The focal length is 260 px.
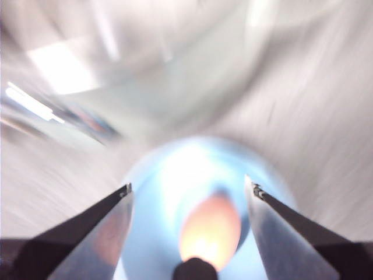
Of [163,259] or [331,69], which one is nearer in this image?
[163,259]

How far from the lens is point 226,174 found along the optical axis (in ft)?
0.627

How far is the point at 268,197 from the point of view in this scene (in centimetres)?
11.5

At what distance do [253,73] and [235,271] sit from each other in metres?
0.157

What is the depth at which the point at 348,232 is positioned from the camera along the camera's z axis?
0.670ft

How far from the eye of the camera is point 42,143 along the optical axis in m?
0.239

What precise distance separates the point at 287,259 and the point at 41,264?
2.98 inches

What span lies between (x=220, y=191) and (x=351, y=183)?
10.6 centimetres

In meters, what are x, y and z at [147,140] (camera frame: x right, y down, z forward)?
(-0.038, 0.001, 0.225)

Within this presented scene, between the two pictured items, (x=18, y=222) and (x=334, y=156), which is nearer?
(x=334, y=156)

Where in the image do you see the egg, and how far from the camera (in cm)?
(210, 230), 17.7 cm

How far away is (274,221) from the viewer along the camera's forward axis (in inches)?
3.92

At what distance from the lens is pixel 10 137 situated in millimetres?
243

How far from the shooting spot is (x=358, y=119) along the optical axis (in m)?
0.211

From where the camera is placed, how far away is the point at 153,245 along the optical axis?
0.194 meters

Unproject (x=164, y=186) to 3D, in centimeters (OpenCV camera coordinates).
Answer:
(-1.9, 3.4, 19.1)

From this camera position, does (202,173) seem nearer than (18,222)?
Yes

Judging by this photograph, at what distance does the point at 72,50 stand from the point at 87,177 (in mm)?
119
